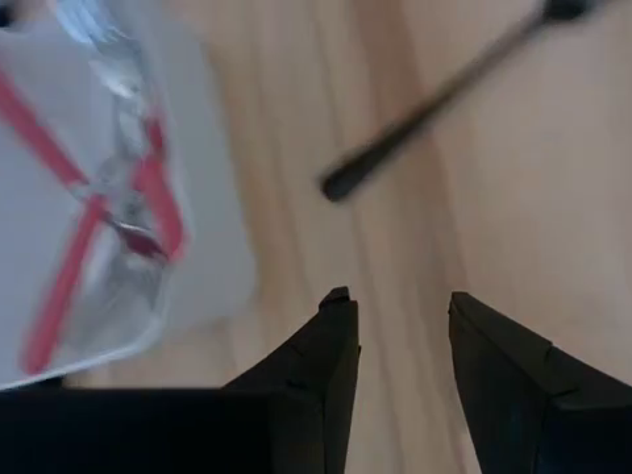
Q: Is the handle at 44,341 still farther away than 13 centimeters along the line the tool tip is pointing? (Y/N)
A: N
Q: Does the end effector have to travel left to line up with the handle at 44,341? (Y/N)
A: Y
